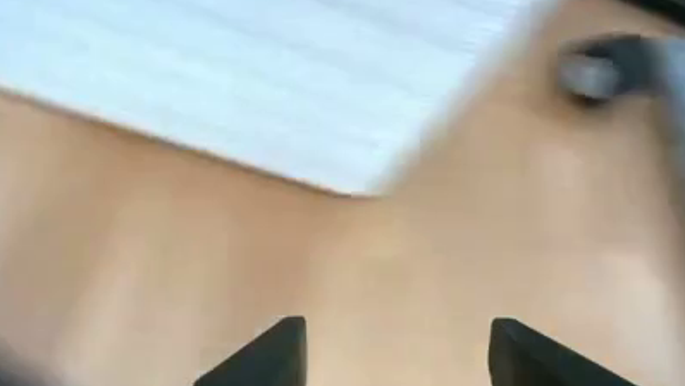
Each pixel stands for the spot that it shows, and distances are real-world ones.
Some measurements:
[request] How much is the distance from the point at x=684, y=114 to the point at x=532, y=109?
[reply] 13.3cm or so.
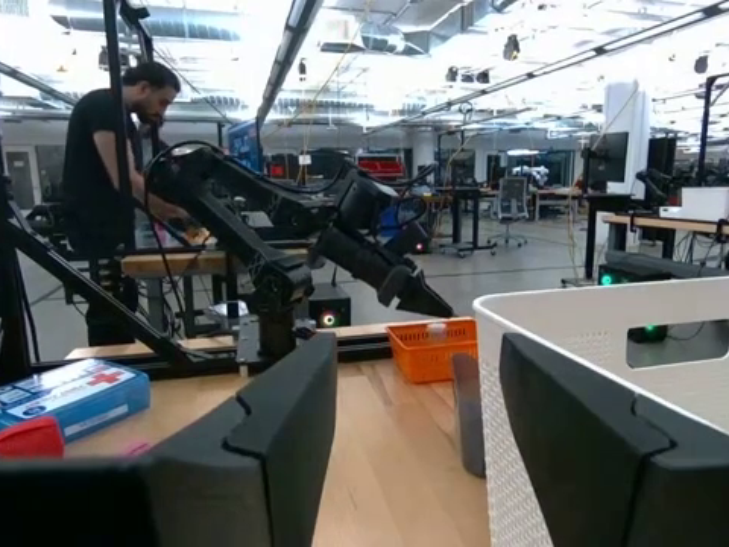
[request] How much is the distance from the point at x=12, y=216 to the point at x=296, y=94?
[reply] 514.9cm or so.
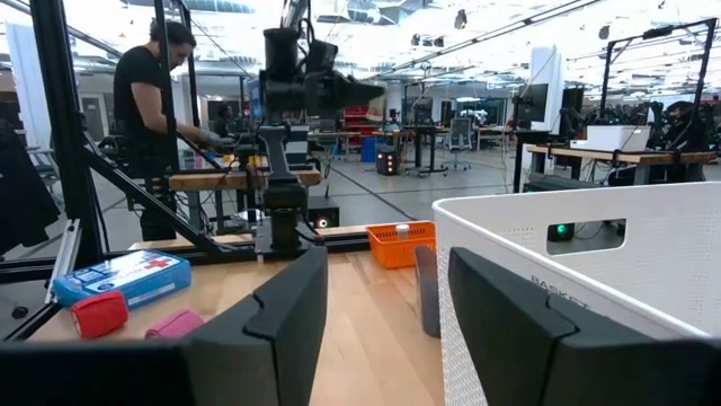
[request] How much is the distance from the point at x=166, y=221 to the point at x=528, y=213?
[reply] 64.8cm or so.
